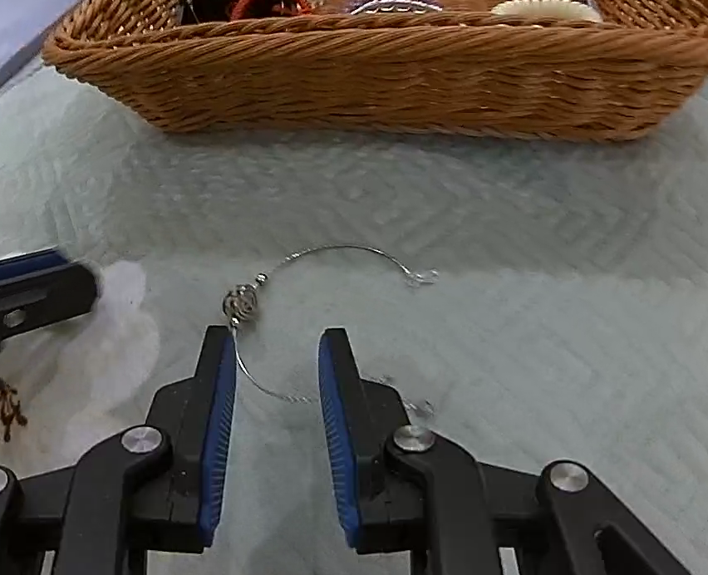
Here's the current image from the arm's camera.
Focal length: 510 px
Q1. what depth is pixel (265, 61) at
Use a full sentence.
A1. Looking through the camera, pixel (265, 61) is about 15.0 cm away.

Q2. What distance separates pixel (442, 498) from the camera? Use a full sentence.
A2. Pixel (442, 498) appears at a camera distance of 7.2 cm.

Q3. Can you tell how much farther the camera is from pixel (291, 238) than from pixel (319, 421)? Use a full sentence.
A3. The depth of pixel (291, 238) minus the depth of pixel (319, 421) comes out to 4.0 cm.

